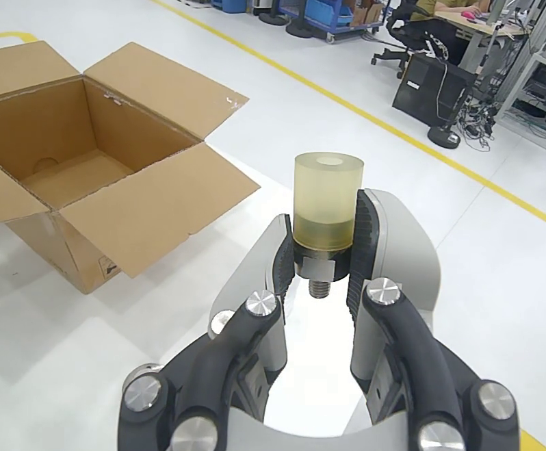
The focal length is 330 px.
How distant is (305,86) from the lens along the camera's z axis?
272.8cm

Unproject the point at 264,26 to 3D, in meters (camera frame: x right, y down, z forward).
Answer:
(-0.115, -2.208, 3.609)

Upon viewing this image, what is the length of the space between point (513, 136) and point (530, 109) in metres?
0.825

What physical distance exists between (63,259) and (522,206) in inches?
96.94

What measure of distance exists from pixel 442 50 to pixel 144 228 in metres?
3.573

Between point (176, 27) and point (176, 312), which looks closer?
point (176, 312)

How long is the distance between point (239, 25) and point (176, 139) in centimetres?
349.4

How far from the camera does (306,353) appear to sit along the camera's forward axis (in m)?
0.485

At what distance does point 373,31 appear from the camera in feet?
14.619

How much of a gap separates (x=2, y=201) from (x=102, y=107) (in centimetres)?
33.1

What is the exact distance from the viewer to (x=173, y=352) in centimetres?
46.9

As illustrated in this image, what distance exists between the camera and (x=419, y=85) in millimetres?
2522

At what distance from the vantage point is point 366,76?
3.156 metres

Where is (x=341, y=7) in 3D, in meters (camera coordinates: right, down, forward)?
(0.761, -2.481, 3.539)

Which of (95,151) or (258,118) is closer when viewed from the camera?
(95,151)

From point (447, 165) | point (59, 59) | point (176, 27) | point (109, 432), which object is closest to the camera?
point (109, 432)

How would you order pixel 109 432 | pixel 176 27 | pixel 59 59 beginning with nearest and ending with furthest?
pixel 109 432 → pixel 59 59 → pixel 176 27

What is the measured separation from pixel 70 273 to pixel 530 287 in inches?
73.61

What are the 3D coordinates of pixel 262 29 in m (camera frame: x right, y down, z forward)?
(-0.135, -2.126, 3.532)

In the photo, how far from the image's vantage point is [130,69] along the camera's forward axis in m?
0.629

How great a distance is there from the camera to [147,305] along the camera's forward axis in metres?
0.511

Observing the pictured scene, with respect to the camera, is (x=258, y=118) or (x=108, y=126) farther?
(x=258, y=118)

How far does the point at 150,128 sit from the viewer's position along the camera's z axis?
0.605m
